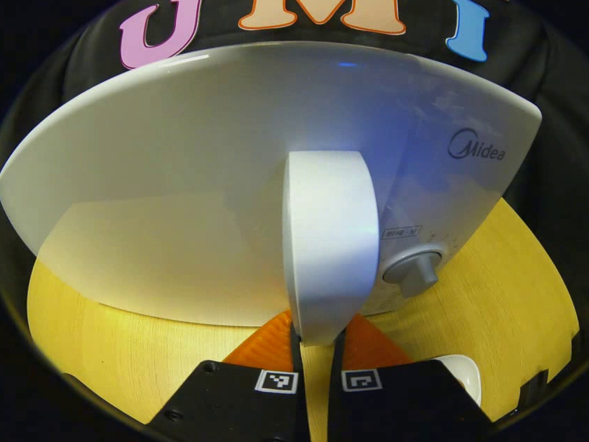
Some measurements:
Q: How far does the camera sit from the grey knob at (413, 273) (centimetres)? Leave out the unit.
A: 10.0
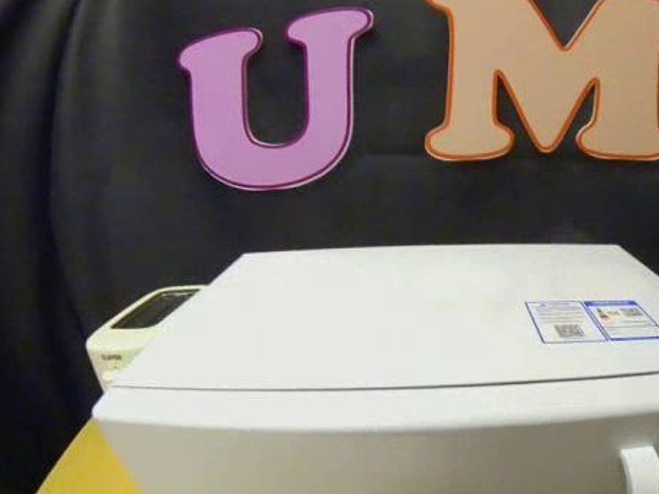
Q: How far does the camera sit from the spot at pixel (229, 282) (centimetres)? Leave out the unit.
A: 39.9
